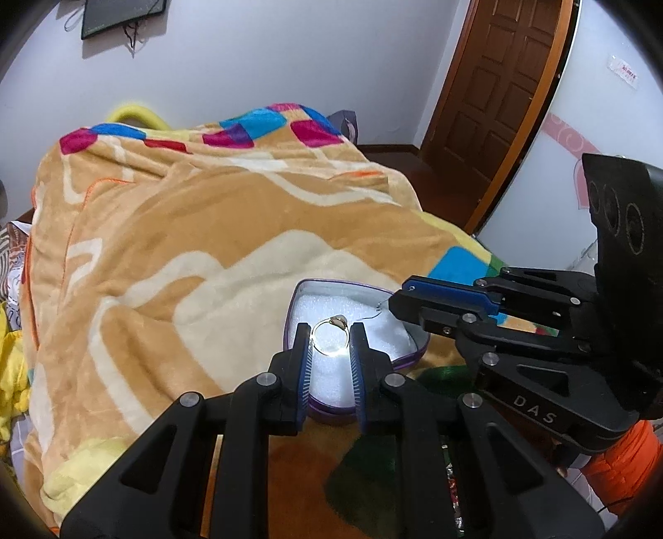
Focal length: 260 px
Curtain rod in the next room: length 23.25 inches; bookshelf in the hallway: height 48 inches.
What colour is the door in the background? The door is brown.
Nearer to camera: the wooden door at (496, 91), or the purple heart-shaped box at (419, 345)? That's the purple heart-shaped box.
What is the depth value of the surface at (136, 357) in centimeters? Approximately 13.4 cm.
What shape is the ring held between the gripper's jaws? A round loop
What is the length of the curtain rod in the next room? 23.25 inches
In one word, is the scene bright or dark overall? Bright
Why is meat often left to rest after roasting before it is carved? Resting helps the meat hold on to its juices when it is cut.
